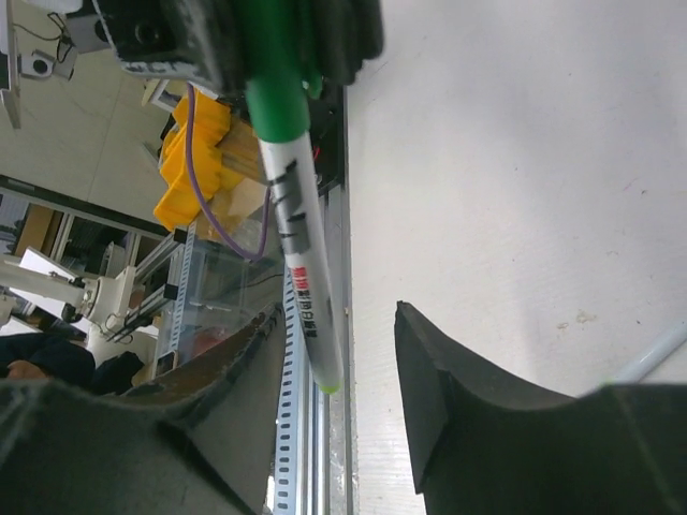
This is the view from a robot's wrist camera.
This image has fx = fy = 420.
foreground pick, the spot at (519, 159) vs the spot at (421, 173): the spot at (519, 159)
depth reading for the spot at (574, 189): 274 mm
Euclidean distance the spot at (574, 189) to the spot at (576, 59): 102 mm
